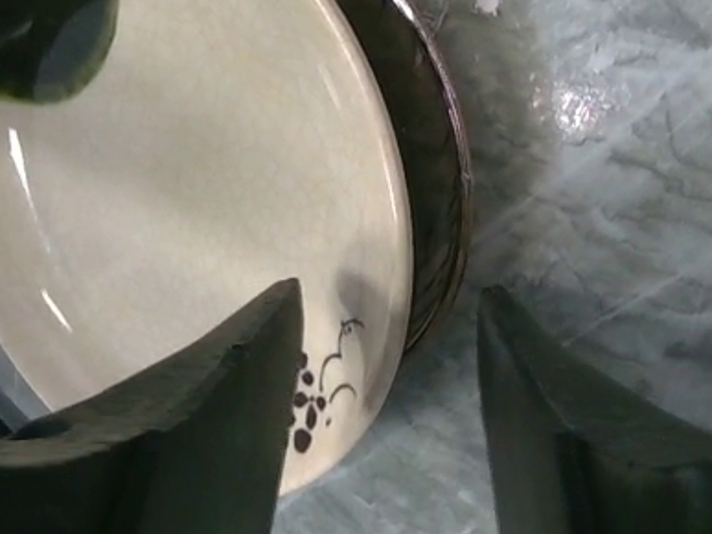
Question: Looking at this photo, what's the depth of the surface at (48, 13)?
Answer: ~17.7 cm

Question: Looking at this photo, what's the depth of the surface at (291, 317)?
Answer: ~14.2 cm

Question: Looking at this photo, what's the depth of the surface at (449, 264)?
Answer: ~14.6 cm

